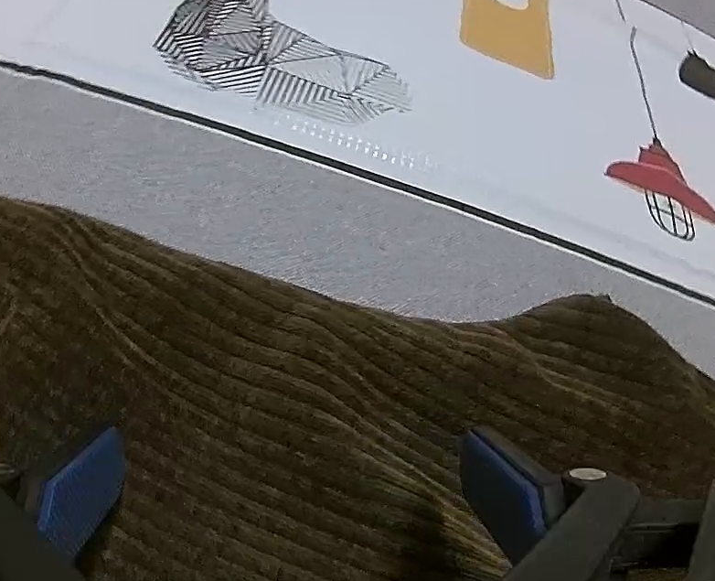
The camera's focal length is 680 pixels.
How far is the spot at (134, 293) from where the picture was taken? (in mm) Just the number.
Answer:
189
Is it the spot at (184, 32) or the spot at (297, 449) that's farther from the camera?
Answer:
spot at (184, 32)
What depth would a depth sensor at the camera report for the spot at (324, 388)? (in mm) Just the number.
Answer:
200
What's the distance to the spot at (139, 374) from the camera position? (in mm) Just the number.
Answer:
178
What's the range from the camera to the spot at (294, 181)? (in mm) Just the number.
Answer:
269
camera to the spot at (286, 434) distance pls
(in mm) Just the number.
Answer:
190
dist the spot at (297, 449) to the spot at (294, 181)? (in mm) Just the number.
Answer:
120
